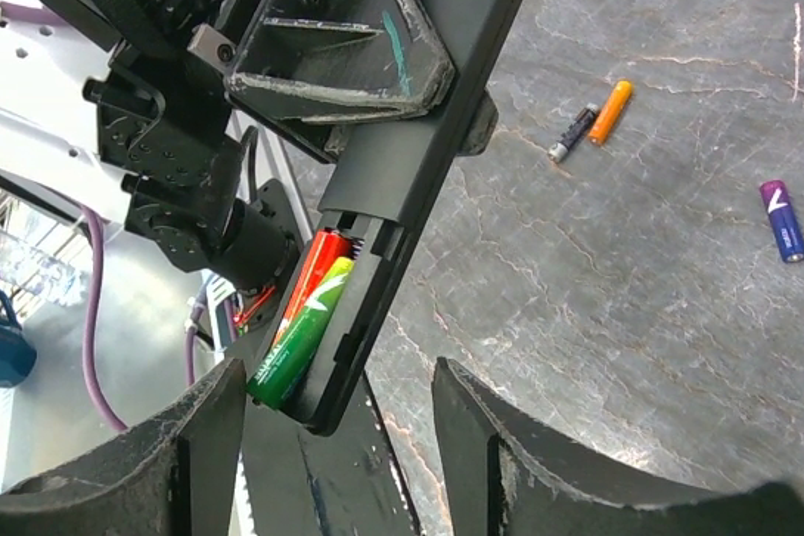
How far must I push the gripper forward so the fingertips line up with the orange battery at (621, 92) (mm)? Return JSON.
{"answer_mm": 247}
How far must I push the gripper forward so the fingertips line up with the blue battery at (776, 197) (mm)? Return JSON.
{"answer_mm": 133}
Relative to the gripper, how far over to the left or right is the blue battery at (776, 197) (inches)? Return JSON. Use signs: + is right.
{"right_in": 8.5}
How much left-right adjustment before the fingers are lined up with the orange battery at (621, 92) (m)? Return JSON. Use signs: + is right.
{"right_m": 0.179}
